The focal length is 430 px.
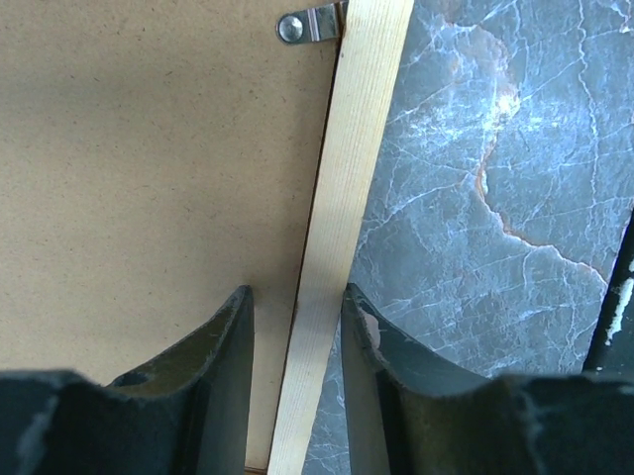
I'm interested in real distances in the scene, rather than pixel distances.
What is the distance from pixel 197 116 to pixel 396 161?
6.2cm

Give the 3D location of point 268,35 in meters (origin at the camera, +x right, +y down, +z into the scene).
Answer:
(-0.013, -0.055, 0.115)

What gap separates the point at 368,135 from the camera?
0.119 meters

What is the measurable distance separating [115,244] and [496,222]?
5.14 inches

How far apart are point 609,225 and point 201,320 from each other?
0.478ft

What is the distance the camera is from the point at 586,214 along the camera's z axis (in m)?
0.139

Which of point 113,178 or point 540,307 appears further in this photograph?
point 540,307

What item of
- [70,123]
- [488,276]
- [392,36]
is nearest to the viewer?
[392,36]

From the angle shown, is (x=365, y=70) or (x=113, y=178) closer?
(x=365, y=70)

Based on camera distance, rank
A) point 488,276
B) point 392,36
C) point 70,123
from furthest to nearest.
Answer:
point 488,276 → point 70,123 → point 392,36

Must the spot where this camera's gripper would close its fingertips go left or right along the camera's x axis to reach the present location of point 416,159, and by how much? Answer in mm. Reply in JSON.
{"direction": "right", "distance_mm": 38}

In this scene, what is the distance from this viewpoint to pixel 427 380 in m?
0.070

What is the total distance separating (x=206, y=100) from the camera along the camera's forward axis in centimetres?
12.4

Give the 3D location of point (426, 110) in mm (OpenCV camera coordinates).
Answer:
(32, -37, 126)

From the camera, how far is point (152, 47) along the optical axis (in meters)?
0.118

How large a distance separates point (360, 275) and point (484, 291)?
45 millimetres

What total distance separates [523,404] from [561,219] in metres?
0.126

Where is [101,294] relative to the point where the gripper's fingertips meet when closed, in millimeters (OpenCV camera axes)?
(-75, 3, 11)

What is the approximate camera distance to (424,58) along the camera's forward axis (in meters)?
0.120

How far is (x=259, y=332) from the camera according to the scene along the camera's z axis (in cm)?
16.5

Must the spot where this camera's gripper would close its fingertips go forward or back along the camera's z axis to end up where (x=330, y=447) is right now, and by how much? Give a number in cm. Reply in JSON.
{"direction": "forward", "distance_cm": 5.4}

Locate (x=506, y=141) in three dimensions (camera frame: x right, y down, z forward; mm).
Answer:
(56, -29, 129)

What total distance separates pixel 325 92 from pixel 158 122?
5.1 cm

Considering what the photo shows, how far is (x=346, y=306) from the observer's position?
0.403 ft

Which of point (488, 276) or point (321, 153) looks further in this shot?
point (488, 276)

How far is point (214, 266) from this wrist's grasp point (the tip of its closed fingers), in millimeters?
31

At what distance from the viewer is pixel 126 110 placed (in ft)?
0.414
